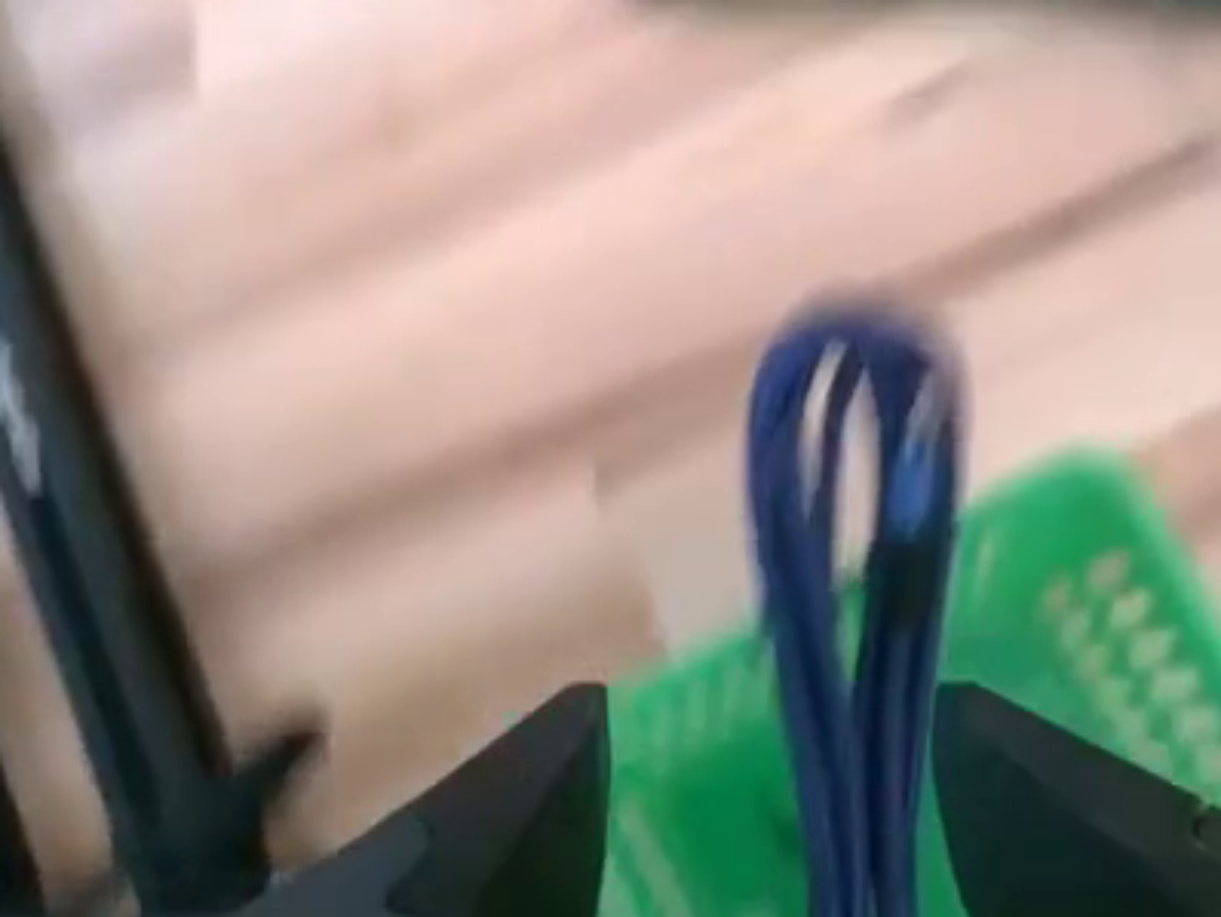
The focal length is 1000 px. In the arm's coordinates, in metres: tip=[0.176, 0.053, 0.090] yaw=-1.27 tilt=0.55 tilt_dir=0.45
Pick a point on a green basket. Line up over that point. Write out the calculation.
Green basket: at (1087, 627)
Where the gripper would land: (783, 743)
Error right in the image ≈ 0.058 m
Error up in the image ≈ 0.021 m
Image right, in the arm's axes = (cos(yaw), sin(yaw)) = (cos(-1.27), sin(-1.27)) = (0.296, -0.955)
Image up, in the arm's axes = (-sin(yaw), cos(yaw)) = (0.955, 0.296)
Move = error right · image right + error up · image up = 0.058 · (0.296, -0.955) + 0.021 · (0.955, 0.296) = (0.037, -0.049) m
Goal = tip + move = (0.176, 0.053) + (0.037, -0.049) = (0.213, 0.004) m
Length of the move = √(0.037² + (-0.049)²) = 0.061 m
Already lined up (within 0.02 m)? 0.061 ≥ 0.02, so no
